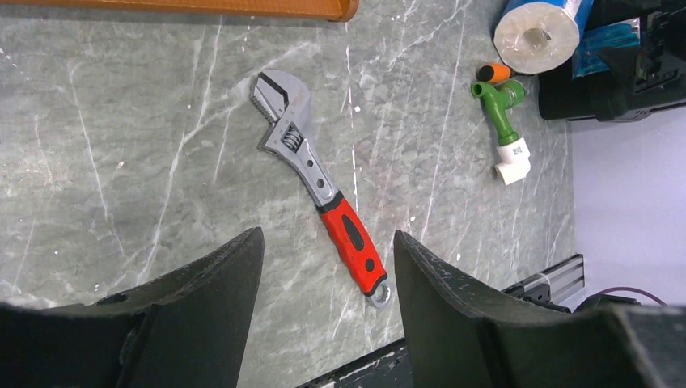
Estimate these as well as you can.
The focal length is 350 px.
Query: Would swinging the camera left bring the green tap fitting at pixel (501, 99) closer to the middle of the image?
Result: no
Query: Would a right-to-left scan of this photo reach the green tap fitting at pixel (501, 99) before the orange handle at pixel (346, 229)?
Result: yes
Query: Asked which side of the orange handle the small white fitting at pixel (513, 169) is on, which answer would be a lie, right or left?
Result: left
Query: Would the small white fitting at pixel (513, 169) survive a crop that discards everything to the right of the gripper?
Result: no
